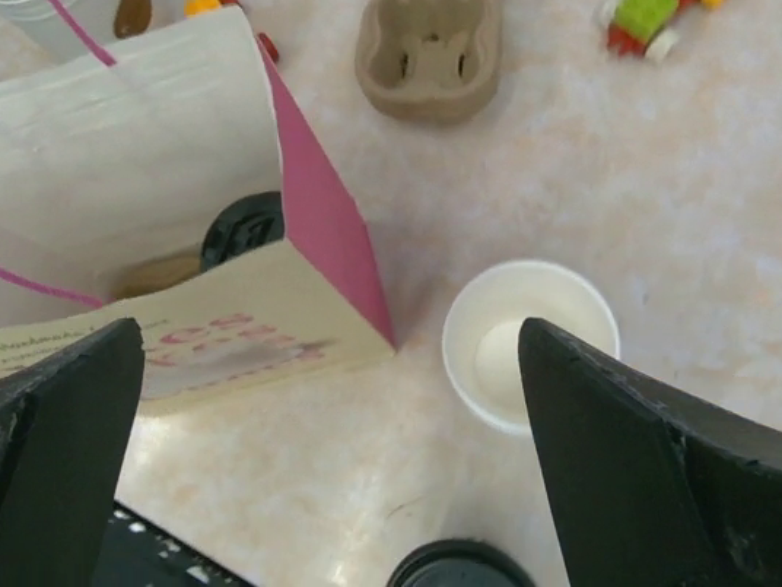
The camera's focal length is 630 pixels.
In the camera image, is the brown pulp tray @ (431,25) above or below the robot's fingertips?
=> above
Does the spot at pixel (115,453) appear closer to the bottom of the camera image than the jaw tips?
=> yes
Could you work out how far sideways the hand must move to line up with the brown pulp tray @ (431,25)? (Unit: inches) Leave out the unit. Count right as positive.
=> 2.8
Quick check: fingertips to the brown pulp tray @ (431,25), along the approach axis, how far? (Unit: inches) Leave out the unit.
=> 14.7
